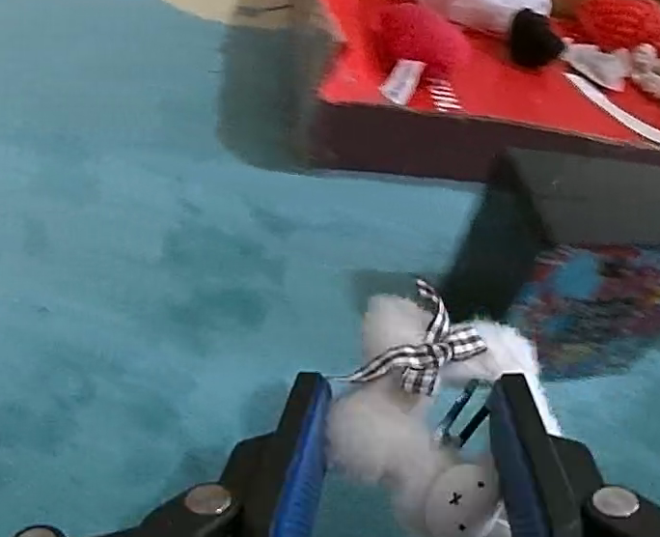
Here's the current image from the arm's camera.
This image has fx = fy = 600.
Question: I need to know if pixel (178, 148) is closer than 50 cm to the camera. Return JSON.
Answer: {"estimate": true}

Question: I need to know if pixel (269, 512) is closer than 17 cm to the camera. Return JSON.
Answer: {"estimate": true}

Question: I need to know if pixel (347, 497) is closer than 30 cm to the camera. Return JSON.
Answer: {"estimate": true}

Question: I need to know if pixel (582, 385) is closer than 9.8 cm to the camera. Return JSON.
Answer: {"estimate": false}

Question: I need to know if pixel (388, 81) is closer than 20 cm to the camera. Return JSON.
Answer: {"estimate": false}

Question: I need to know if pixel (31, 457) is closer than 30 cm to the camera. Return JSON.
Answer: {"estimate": true}

